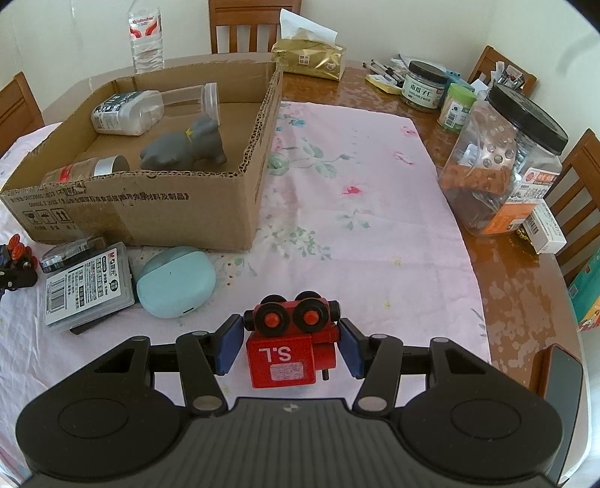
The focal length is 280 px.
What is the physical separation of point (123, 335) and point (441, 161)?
1.281 feet

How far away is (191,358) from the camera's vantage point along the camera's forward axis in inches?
3.06

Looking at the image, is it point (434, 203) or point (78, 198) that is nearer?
point (78, 198)

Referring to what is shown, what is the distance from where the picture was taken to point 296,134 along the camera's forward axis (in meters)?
0.308

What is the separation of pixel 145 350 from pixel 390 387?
0.074 m

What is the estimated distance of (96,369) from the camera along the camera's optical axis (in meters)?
0.063

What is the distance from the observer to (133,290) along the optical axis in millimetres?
187

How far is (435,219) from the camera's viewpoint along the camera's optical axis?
24.7 cm

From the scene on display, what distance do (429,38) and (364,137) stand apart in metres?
1.166

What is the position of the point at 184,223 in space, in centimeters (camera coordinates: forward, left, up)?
(17.9, 7.2, 2.3)

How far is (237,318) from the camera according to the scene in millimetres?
130

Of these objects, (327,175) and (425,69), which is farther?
(425,69)

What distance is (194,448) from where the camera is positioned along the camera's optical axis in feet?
0.135

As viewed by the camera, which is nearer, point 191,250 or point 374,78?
point 191,250

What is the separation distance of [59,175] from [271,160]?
21.4 centimetres

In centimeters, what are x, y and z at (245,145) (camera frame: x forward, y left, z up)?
(27.2, 4.7, 11.7)

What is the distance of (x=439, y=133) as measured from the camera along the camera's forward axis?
0.355 metres

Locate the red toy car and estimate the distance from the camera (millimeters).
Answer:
(290,344), 123 millimeters
